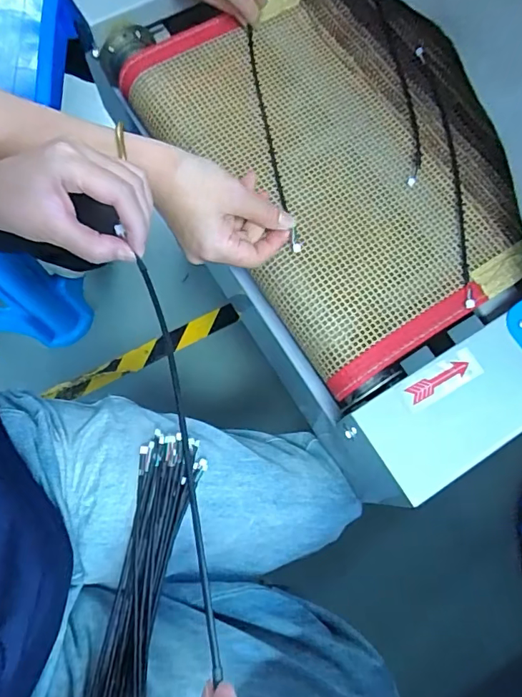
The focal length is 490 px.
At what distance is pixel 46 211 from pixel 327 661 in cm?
41.2

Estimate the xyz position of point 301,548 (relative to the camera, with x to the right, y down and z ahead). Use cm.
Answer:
(4.2, 20.7, 50.2)

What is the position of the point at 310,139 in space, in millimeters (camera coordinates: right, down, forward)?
(49, -204, 476)

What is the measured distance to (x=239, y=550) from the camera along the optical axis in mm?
486

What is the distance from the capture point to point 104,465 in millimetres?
449

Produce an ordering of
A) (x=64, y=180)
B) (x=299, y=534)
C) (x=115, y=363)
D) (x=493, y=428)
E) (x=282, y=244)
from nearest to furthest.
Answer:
(x=64, y=180)
(x=493, y=428)
(x=282, y=244)
(x=299, y=534)
(x=115, y=363)

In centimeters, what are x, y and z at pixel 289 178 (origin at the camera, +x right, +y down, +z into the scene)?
(2.7, -16.0, 45.9)

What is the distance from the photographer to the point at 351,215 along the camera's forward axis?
44.9 centimetres

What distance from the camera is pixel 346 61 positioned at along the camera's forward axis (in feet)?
1.62

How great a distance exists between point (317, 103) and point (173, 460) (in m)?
0.38

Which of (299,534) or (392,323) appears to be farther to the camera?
(299,534)

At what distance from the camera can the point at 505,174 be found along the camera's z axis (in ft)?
1.50

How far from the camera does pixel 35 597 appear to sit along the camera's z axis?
34.2 cm

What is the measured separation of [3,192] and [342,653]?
43.6 cm

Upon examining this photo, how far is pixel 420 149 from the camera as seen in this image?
1.546 feet

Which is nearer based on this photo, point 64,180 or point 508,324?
point 64,180

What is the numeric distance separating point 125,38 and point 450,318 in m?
0.42

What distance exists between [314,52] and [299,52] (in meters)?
0.01

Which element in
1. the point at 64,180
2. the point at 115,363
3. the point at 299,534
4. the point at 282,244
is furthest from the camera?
the point at 115,363

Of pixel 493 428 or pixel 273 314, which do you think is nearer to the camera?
pixel 493 428

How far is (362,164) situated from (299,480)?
12.51 inches

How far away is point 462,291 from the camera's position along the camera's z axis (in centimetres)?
42.6

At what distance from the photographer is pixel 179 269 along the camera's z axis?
1.02 meters
